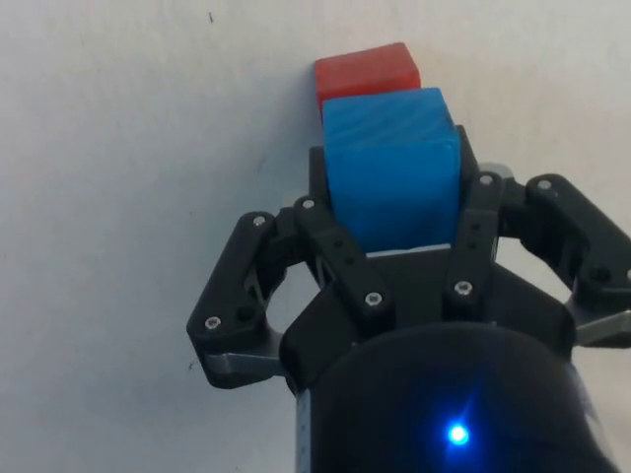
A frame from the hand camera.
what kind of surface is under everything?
it's a plain, pale, whitish surface with a few small dark marks.
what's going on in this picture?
a black robot gripper is holding a blue block, with a red block just beyond it on a pale surface.
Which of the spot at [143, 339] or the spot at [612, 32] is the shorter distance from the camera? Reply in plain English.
Of the spot at [143, 339] and the spot at [612, 32], the camera is closer to the spot at [612, 32].
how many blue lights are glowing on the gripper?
just one
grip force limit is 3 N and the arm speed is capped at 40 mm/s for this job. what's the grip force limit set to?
the grip force limit is 3 N.
